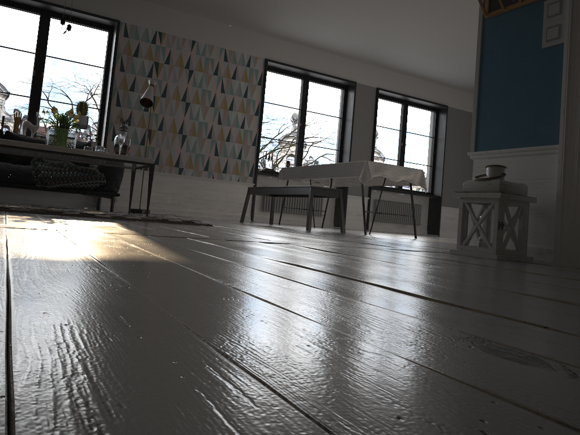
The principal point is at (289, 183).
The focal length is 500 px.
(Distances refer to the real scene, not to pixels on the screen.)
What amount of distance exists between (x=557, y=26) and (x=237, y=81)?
5743 millimetres

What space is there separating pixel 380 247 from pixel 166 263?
1.80 m

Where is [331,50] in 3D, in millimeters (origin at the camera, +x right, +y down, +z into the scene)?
(697, -2260, 8505)

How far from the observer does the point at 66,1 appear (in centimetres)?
664

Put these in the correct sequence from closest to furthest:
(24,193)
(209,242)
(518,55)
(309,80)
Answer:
(209,242)
(518,55)
(24,193)
(309,80)

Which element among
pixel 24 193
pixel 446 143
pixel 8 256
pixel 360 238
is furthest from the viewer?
pixel 446 143

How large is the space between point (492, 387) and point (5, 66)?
38809 millimetres

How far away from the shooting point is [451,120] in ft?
33.3

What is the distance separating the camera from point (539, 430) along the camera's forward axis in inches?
12.2

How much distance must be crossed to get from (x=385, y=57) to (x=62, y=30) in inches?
228

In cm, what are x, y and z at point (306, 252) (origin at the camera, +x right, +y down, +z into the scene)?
(6, 24, 176)

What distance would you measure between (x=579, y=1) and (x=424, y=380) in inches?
106

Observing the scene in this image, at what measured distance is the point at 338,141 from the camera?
29.8 feet

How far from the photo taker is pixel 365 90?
9.09m

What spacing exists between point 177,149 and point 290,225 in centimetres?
201

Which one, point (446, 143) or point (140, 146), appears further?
point (446, 143)

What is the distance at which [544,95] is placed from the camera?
2631 millimetres

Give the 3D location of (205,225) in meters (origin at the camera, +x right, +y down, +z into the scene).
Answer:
(-0.63, 0.31, 3.73)

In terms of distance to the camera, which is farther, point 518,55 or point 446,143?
point 446,143

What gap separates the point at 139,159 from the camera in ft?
13.7

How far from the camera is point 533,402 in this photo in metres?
0.36

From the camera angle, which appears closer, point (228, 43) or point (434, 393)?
point (434, 393)

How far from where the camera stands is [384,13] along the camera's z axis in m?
6.84
